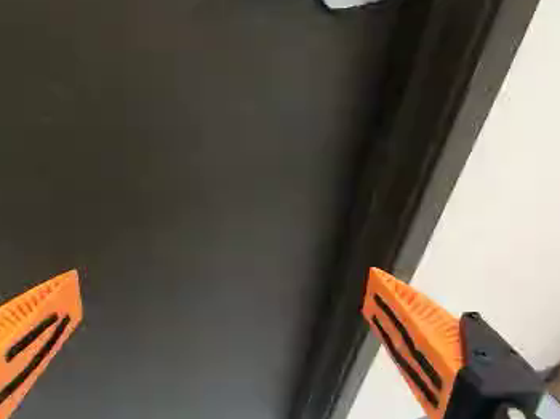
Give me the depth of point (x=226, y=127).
about 36.5 centimeters

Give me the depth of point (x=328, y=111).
about 40.4 centimeters

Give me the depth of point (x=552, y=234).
about 60.6 centimeters

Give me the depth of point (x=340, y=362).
about 62.9 centimeters

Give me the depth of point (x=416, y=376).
about 15.1 centimeters

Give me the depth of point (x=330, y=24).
about 34.6 centimeters

